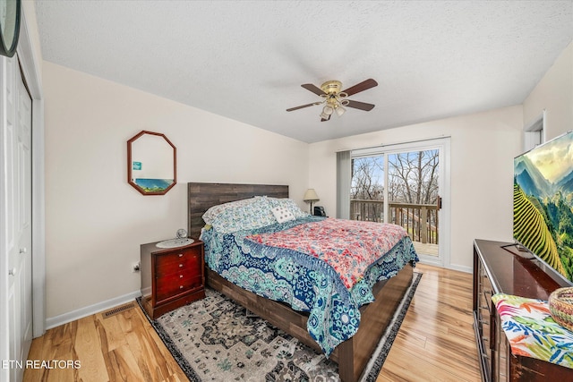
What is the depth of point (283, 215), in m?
3.09
